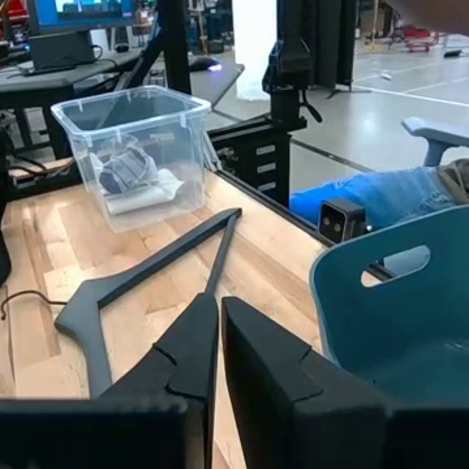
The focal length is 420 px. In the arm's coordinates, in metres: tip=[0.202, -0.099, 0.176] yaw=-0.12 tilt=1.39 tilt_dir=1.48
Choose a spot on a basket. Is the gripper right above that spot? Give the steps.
Basket: pixel (464, 334)
Where the gripper would land: below the picture
Error right in the picture ≈ 0.207 m
Error up in the picture ≈ 0.181 m
Picture right, in the arm's axes = (cos(yaw), sin(yaw)) = (cos(-0.12), sin(-0.12)) = (0.993, -0.120)
Picture up, in the arm's axes = (-sin(yaw), cos(yaw)) = (0.120, 0.993)
Move = error right × picture right + error up × picture up = 0.207 × (0.993, -0.120) + 0.181 × (0.120, 0.993) = (0.227, 0.155) m
Goal = tip + move = (0.202, -0.099) + (0.227, 0.155) = (0.429, 0.056) m
Distance to move = √(0.227² + 0.155²) = 0.275 m
Lined up (within 0.02 m)? 0.275 ≥ 0.02, so no
